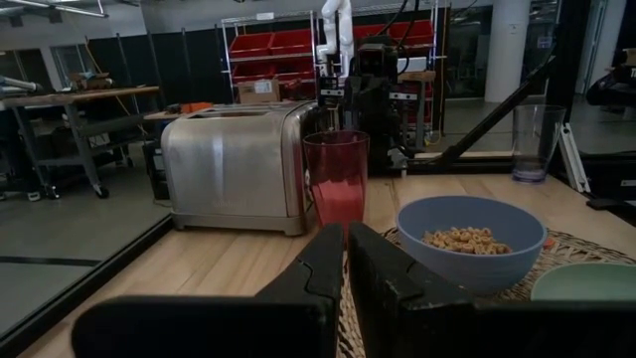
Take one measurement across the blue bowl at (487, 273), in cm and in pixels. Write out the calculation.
Real span ≈ 15.0 cm
Edges: (407, 205), (531, 268)
Span in the image = √((531 − 407)² + (268 − 205)²) = 139 px
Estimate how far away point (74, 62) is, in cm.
472.0
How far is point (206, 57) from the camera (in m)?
4.726
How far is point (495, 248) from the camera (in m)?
0.349
